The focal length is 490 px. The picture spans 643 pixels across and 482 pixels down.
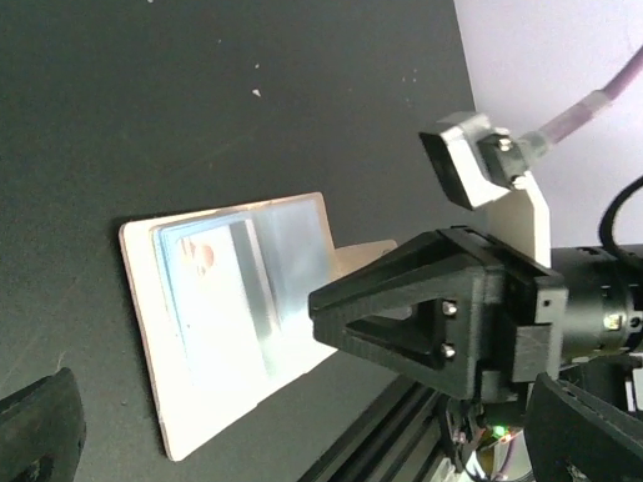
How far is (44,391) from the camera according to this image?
81mm

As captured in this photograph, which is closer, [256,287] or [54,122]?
[54,122]

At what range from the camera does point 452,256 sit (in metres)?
0.23

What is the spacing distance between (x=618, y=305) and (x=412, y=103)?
1.059ft

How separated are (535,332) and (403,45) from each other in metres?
0.38

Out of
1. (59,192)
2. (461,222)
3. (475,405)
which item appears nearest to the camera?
(59,192)

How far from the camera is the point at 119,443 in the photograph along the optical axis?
0.19 metres

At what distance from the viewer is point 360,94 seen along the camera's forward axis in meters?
0.41

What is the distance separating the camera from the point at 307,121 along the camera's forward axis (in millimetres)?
333

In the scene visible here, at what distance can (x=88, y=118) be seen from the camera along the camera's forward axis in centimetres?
19.6

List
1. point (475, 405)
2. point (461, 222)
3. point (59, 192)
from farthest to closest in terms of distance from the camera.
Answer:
point (461, 222) > point (475, 405) > point (59, 192)

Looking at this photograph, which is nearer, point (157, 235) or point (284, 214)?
point (157, 235)

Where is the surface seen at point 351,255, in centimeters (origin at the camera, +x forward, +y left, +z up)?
(33.4, -2.0, -1.0)

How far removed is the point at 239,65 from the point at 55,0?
109mm

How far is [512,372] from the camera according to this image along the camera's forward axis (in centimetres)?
21.0

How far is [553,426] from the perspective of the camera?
3.44 inches

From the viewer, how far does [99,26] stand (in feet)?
0.67

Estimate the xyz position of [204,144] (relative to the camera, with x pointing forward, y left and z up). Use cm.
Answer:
(24.9, 6.1, 5.0)

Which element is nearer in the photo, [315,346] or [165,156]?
[165,156]

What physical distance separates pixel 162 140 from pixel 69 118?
0.151 ft

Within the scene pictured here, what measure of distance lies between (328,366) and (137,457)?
0.14m

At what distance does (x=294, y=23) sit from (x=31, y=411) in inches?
12.42

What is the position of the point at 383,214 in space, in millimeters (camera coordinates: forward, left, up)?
(412, -52, 22)
